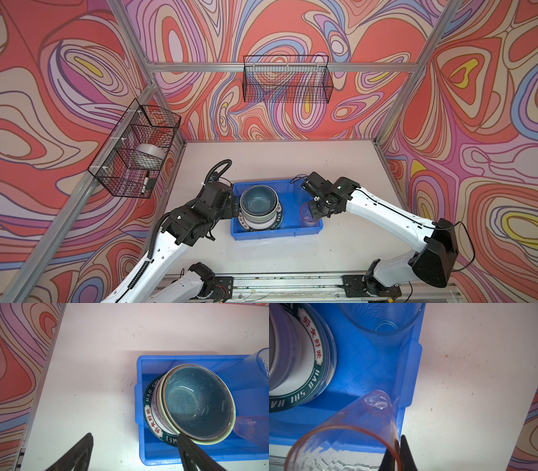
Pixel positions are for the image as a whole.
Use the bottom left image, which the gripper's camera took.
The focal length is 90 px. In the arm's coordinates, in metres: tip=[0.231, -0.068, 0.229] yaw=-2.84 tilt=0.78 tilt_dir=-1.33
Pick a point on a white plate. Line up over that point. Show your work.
White plate: at (148, 397)
Where the gripper would land: (130, 424)
Gap right in the picture: about 0.050 m
Gap up in the picture: about 0.071 m
Picture right, in the arm's axes = (cos(yaw), sin(yaw)) = (cos(-2.84), sin(-2.84)) = (-0.955, -0.297)
Picture up, in the arm's axes = (-sin(yaw), cos(yaw)) = (0.297, -0.955)
Move = gap right * picture right + gap up * picture up = 0.050 * (-0.955, -0.297) + 0.071 * (0.297, -0.955) = (-0.027, -0.083) m
Goal = tip + move = (0.231, -0.068) + (-0.027, -0.083) = (0.204, -0.151) m
Distance to move = sqrt((-0.027)^2 + (-0.083)^2) = 0.087 m
Lined up to begin with (within 0.02 m)? 0.087 >= 0.02, so no
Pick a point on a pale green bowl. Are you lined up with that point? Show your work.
Pale green bowl: at (220, 439)
Where the gripper would land: (130, 424)
Gap right in the picture: about 0.157 m
Gap up in the picture: about -0.017 m
Picture right, in the arm's axes = (cos(yaw), sin(yaw)) = (cos(-2.84), sin(-2.84)) = (-0.955, -0.297)
Picture up, in the arm's axes = (-sin(yaw), cos(yaw)) = (0.297, -0.955)
Move = gap right * picture right + gap up * picture up = 0.157 * (-0.955, -0.297) + (-0.017) * (0.297, -0.955) = (-0.155, -0.030) m
Goal = tip + move = (0.231, -0.068) + (-0.155, -0.030) = (0.076, -0.098) m
Distance to move = sqrt((-0.155)^2 + (-0.030)^2) = 0.158 m
Lined up (within 0.02 m)? 0.158 >= 0.02, so no
